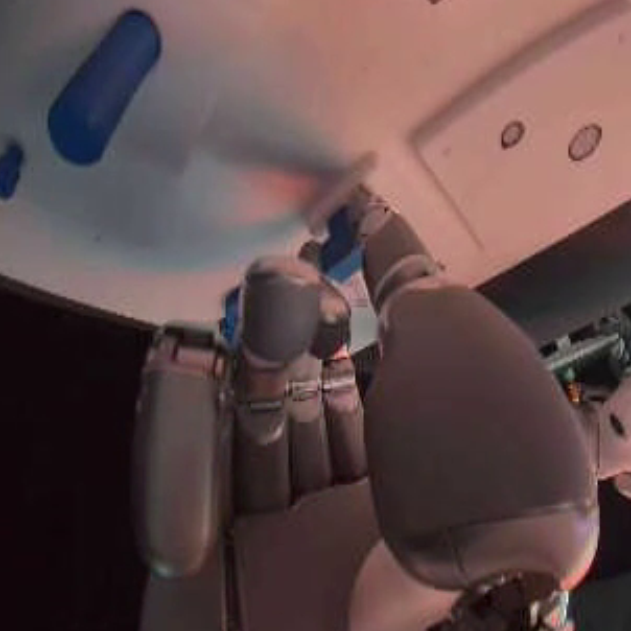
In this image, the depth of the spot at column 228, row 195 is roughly 130 mm.
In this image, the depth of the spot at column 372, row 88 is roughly 92 mm.
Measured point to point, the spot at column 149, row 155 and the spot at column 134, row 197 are 25 mm apart.
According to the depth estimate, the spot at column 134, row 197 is 120 mm from the camera.
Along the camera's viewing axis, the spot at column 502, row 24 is 65 mm out.
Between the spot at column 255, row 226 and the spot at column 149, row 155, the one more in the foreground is the spot at column 149, row 155.
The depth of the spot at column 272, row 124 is 103 mm.
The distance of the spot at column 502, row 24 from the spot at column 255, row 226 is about 136 mm.
